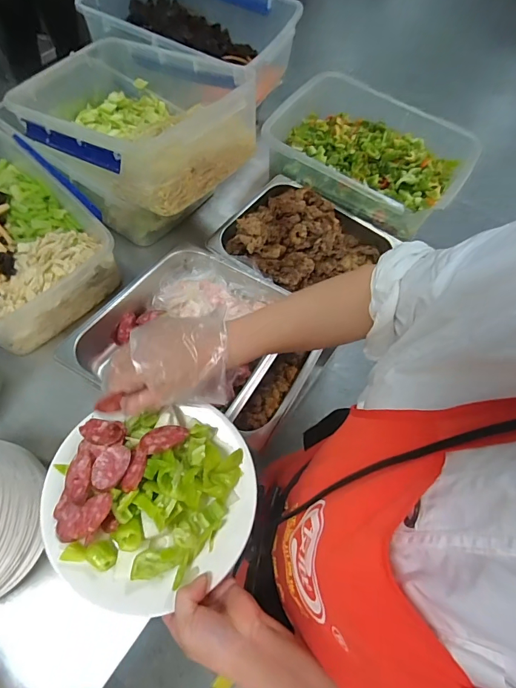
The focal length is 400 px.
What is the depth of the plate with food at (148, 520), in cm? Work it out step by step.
Endpoints: (39, 512), (255, 512)
Real span ≈ 23.4 cm
Span in pixels = 255 − 39 = 216 px
Depth = focal length × real span ÷ span in pixels = 400 × 23.4 ÷ 216 = 43.3 cm
